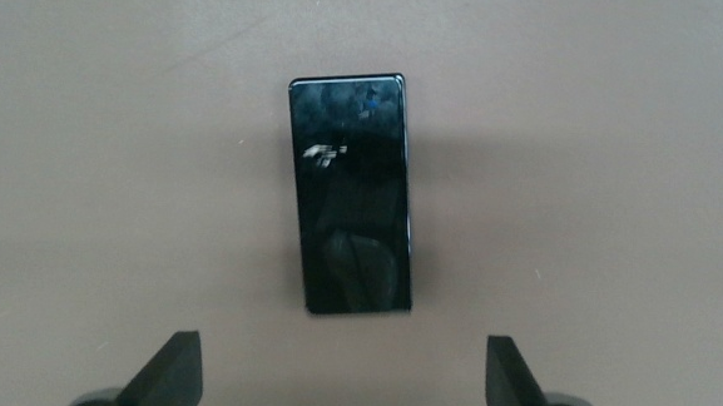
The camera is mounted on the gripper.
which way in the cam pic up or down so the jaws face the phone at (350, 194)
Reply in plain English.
In the wrist camera image, pointing straight at the phone at (350, 194) requires the gripper to move up.
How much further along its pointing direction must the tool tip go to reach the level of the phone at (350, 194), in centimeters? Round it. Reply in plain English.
The remaining forward travel before the fingers are even with the phone at (350, 194) is 15 cm.
